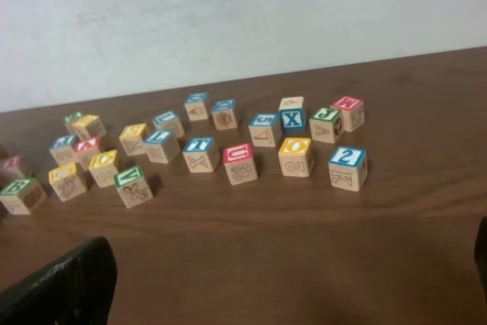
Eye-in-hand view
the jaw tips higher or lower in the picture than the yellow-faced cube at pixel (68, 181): lower
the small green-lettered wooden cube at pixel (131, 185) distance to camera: 38cm
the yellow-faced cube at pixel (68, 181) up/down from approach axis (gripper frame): 16cm down
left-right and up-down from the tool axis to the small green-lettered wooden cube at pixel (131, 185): 16cm left; 14cm down
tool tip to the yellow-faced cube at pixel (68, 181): 40cm
